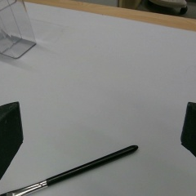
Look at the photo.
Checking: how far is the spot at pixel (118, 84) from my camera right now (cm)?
The camera is 26.5 cm from the spot at pixel (118, 84).

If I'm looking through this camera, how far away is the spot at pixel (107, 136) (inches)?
I'd estimate 8.3 in.

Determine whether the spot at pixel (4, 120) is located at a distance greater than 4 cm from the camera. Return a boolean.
true

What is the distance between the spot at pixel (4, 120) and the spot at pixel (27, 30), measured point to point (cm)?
roughly 28.9 cm

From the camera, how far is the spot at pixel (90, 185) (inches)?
That's 6.9 in.

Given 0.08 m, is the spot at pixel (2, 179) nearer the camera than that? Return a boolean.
false

